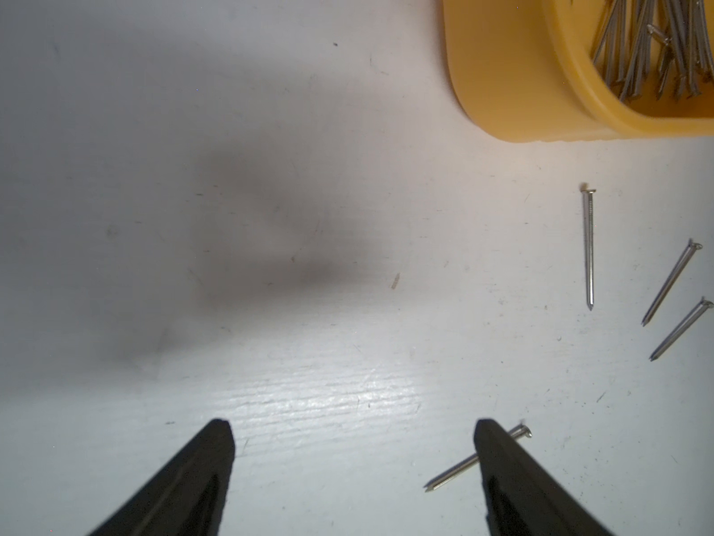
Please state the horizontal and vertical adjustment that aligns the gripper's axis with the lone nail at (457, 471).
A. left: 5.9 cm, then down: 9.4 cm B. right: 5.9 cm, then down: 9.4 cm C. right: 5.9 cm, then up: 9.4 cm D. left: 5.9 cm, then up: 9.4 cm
B. right: 5.9 cm, then down: 9.4 cm

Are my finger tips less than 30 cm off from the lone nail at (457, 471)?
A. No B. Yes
B. Yes

